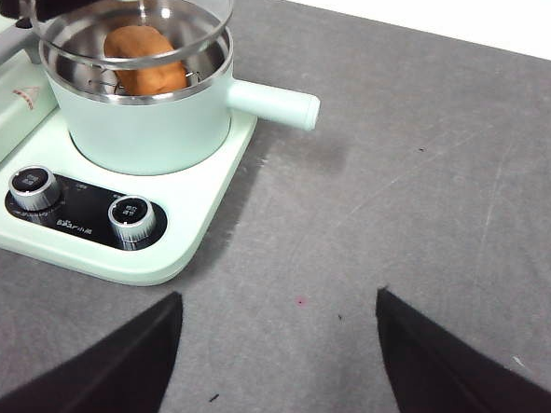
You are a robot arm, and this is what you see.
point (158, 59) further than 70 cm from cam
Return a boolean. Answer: False
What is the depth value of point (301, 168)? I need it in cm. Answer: 48.0 cm
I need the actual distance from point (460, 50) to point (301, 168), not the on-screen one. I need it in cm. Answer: 38.1 cm
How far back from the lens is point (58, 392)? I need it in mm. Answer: 74 mm
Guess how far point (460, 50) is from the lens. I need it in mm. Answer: 666 mm
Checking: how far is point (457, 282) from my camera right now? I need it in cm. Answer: 40.6 cm
